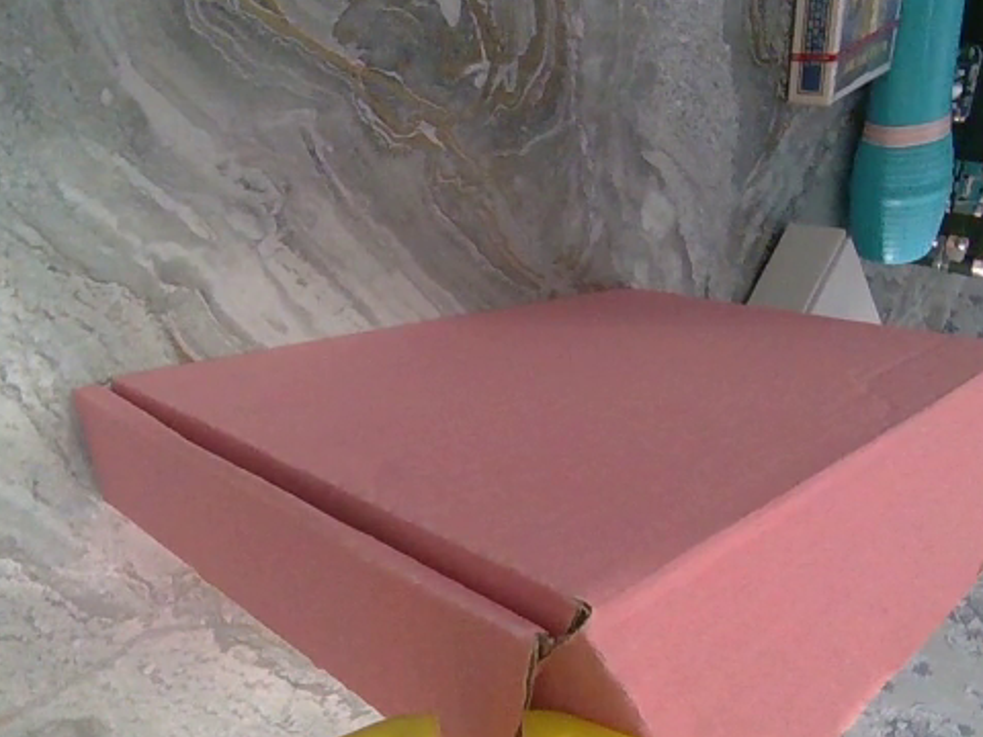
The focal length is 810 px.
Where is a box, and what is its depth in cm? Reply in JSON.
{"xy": [617, 455], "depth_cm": 13.5}
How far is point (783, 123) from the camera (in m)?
0.34
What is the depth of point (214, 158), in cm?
17.2
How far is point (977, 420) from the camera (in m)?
0.18
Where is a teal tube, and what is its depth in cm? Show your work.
Position in the image: (908, 105)
Endpoints: (867, 108), (951, 115)
Apparent span = sqrt((951 - 867)**2 + (115 - 108)**2) = 84 px
Actual span ~ 3.6 cm
Depth = focal length * actual span / apparent span = 810 * 3.6 / 84 = 34.7 cm
